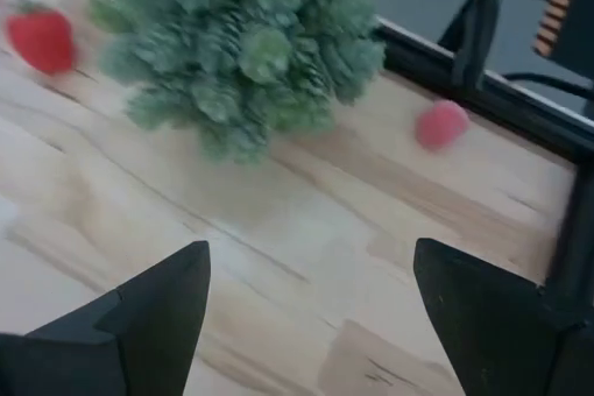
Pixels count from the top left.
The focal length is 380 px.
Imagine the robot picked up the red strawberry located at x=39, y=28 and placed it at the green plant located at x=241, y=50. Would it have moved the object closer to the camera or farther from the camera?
closer

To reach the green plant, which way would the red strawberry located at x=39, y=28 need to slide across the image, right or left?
right

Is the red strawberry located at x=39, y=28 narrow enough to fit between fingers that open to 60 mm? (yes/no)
Yes

